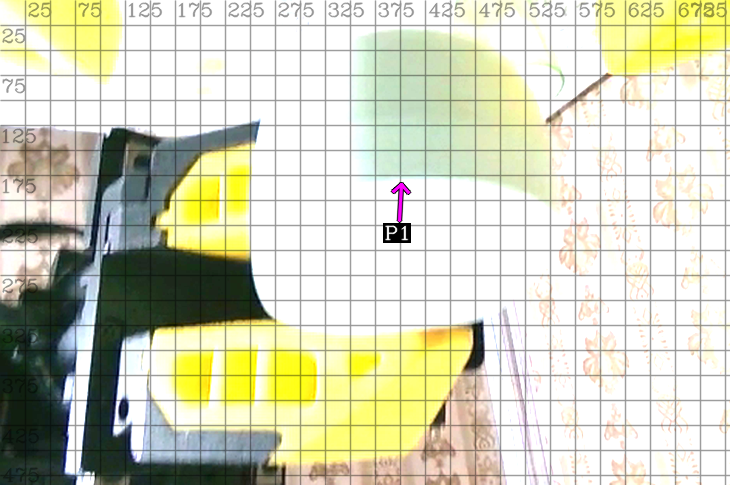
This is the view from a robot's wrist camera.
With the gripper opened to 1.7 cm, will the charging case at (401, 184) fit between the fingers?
no
